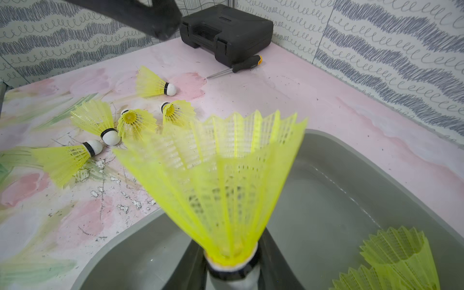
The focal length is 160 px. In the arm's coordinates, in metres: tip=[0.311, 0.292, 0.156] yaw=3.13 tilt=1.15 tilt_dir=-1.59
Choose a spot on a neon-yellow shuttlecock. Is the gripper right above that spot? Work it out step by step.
Neon-yellow shuttlecock: pixel (397, 252)
Spot straight below the gripper: (227, 260)
Gap right in the image ≈ 0.196 m
Gap up in the image ≈ 0.007 m
Image right, in the arm's axes = (cos(yaw), sin(yaw)) = (cos(3.13), sin(3.13)) = (-1.000, 0.012)
Image up, in the arm's axes = (-sin(yaw), cos(yaw)) = (-0.012, -1.000)
Move = gap right × image right + gap up × image up = 0.196 × (-1.000, 0.012) + 0.007 × (-0.012, -1.000) = (-0.196, -0.005) m
Goal = tip + move = (0.311, 0.292) + (-0.196, -0.005) = (0.115, 0.287) m
Length of the move = √((-0.196)² + (-0.005)²) = 0.196 m
Lined up (within 0.02 m)? 0.196 ≥ 0.02, so no
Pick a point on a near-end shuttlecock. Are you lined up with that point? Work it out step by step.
Near-end shuttlecock: pixel (177, 111)
Spot straight below the gripper: (227, 260)
Gap right in the image ≈ -0.106 m
Gap up in the image ≈ 0.232 m
Image right, in the arm's axes = (cos(yaw), sin(yaw)) = (cos(3.13), sin(3.13)) = (-1.000, 0.012)
Image up, in the arm's axes = (-sin(yaw), cos(yaw)) = (-0.012, -1.000)
Move = gap right × image right + gap up × image up = -0.106 × (-1.000, 0.012) + 0.232 × (-0.012, -1.000) = (0.103, -0.233) m
Goal = tip + move = (0.311, 0.292) + (0.103, -0.233) = (0.414, 0.059) m
Length of the move = √(0.103² + (-0.233)²) = 0.255 m
Lined up (within 0.02 m)? 0.255 ≥ 0.02, so no
